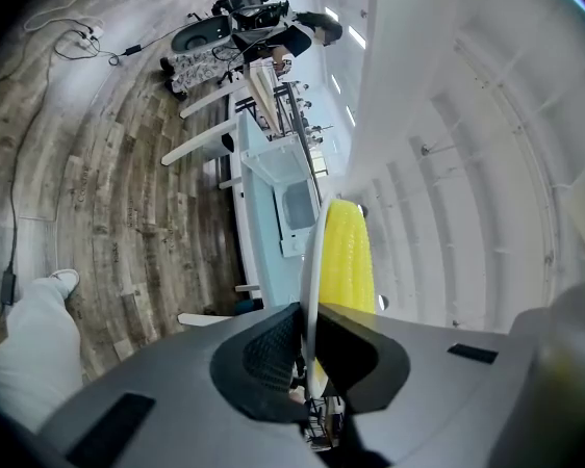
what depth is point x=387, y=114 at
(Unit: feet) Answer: 7.9 feet
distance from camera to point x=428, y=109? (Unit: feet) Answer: 6.5 feet
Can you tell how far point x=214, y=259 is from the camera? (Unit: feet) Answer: 4.5 feet
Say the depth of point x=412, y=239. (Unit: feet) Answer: 13.8 feet
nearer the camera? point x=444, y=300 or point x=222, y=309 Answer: point x=222, y=309
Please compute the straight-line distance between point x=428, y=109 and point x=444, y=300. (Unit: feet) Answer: 15.1 feet
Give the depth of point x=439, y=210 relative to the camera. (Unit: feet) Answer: 9.3 feet
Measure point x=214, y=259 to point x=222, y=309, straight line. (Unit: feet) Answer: 1.5 feet
